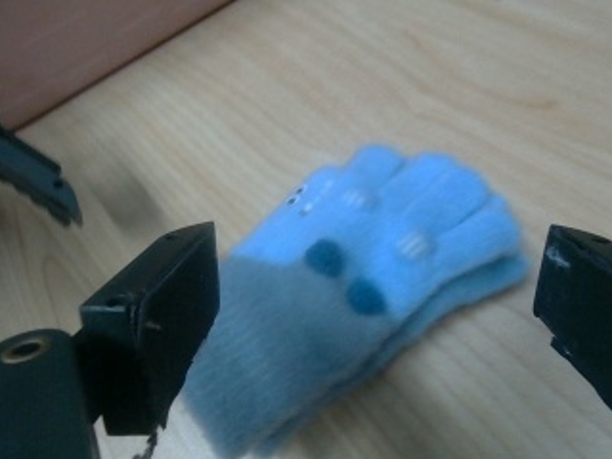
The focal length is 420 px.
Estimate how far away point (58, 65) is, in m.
0.241
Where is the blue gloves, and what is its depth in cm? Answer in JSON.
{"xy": [371, 287], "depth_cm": 14.1}
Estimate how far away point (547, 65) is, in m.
0.214
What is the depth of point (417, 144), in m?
0.199
